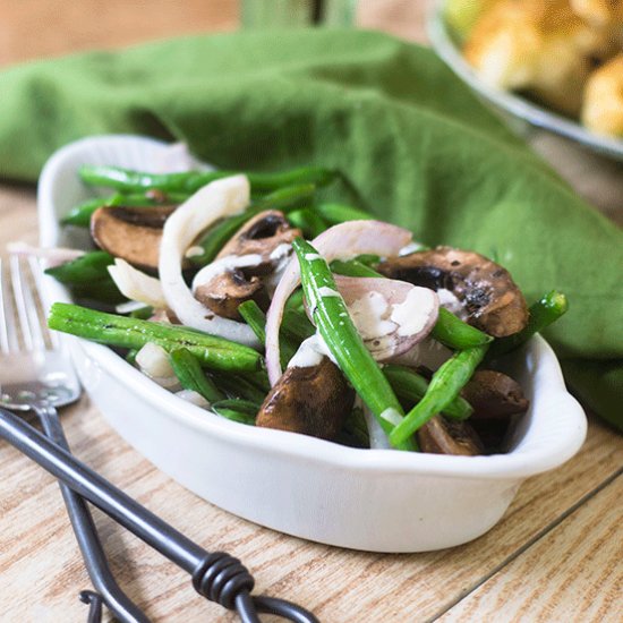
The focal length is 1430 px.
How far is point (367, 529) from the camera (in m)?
0.39
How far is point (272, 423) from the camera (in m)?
0.39
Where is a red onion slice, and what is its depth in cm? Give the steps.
Location: (331, 250)
Edges: (266, 332), (381, 221)
Span in the image = sqrt((381 - 266)^2 + (332 - 221)^2) = 160 px
Real span: about 4.9 cm
Distance from the camera = focal length * real span / span in the image = 1430 * 4.9 / 160 = 43.8 cm
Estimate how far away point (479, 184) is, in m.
0.53
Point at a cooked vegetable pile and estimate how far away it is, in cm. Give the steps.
Location: (296, 312)
Edges: (65, 221), (518, 384)
Span in the image = sqrt((518 - 65)^2 + (384 - 221)^2) = 481 px
Real span: about 14.2 cm
Distance from the camera = focal length * real span / span in the image = 1430 * 14.2 / 481 = 42.2 cm
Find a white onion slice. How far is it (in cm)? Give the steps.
Location: (184, 237)
Edges: (197, 327), (204, 187)
Span in the image = sqrt((204 - 197)^2 + (327 - 187)^2) = 140 px
Real span: about 4.6 cm
Distance from the camera = focal length * real span / span in the image = 1430 * 4.6 / 140 = 47.0 cm
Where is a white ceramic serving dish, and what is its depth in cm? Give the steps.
Location: (306, 462)
Edges: (48, 299), (496, 521)
Span in the image = sqrt((496 - 48)^2 + (521 - 299)^2) = 500 px
Real span: about 13.7 cm
Distance from the camera = focal length * real span / span in the image = 1430 * 13.7 / 500 = 39.2 cm
